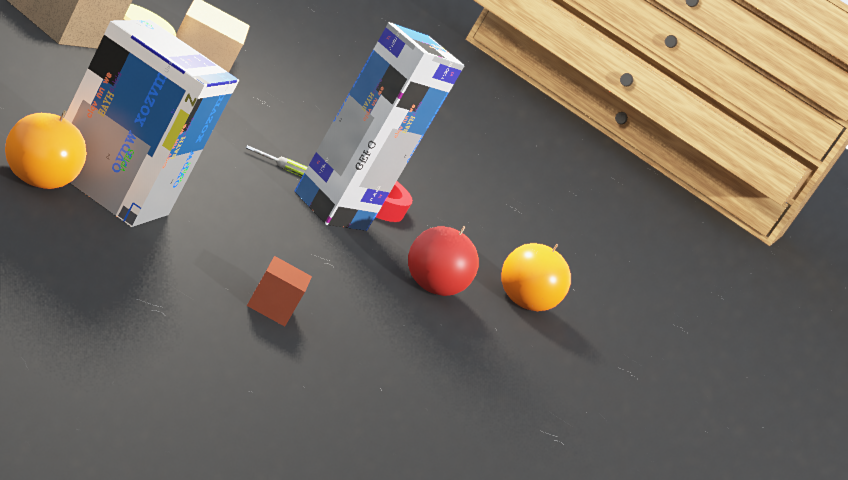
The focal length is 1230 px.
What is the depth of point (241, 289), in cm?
113.4
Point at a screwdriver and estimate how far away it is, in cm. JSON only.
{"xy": [283, 162], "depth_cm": 145.9}
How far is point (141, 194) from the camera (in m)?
1.115
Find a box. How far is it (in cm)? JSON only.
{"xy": [144, 118], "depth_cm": 110.0}
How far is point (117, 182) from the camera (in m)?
1.121
